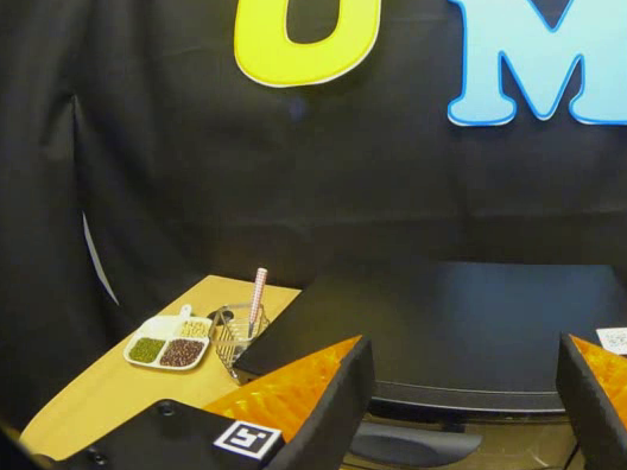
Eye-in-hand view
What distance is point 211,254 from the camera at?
Approx. 796 millimetres

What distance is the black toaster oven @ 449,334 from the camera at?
Approx. 299 millimetres

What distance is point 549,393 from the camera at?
Approx. 198 millimetres

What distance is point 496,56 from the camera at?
Approx. 473 millimetres

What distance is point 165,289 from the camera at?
Approx. 750 millimetres

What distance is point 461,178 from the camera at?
Approx. 565 millimetres

